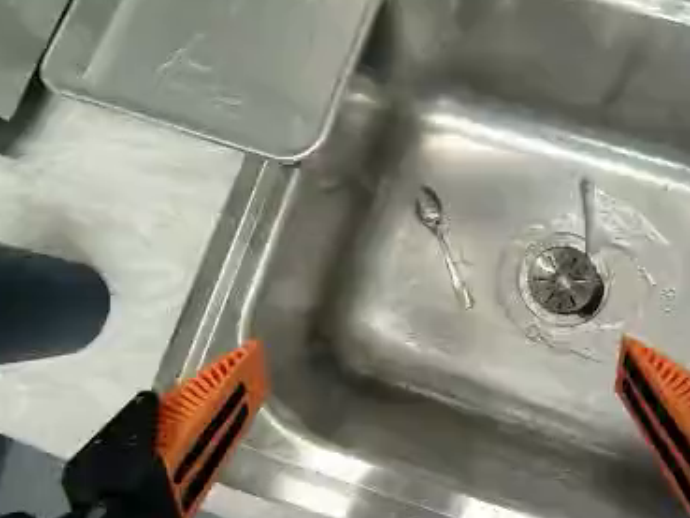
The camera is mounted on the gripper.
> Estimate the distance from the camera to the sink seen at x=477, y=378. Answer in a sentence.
I'd say 519 millimetres.
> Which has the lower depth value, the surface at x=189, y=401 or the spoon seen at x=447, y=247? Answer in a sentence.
That would be the surface at x=189, y=401.
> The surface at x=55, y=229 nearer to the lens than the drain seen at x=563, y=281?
yes
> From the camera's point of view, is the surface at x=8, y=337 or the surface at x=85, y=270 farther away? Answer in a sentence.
I'd go with the surface at x=85, y=270.
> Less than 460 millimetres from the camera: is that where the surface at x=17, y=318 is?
yes
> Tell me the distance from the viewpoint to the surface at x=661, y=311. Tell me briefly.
474 millimetres.
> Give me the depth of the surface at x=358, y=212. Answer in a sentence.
It's roughly 521 millimetres from the lens.
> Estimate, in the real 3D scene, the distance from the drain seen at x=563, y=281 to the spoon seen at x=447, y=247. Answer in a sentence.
They're about 150 millimetres apart.
